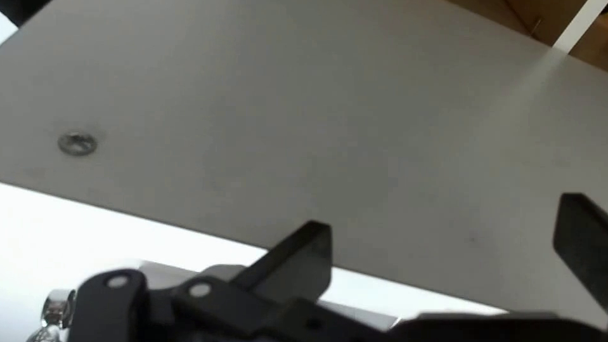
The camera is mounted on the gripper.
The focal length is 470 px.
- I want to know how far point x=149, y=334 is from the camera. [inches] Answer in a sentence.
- The camera sees point x=149, y=334 at a depth of 3.7 in.
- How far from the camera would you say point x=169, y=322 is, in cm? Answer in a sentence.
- Along the camera's viewing axis, point x=169, y=322 is 9.5 cm out.
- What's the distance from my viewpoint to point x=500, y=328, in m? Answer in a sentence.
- The distance from the camera to point x=500, y=328 is 0.092 m.
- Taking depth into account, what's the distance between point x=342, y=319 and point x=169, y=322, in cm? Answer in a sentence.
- distance from point x=342, y=319 to point x=169, y=322 is roughly 3.5 cm
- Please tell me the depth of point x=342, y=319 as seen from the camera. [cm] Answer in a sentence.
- The camera sees point x=342, y=319 at a depth of 8.8 cm.
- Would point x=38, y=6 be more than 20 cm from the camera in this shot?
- Yes.
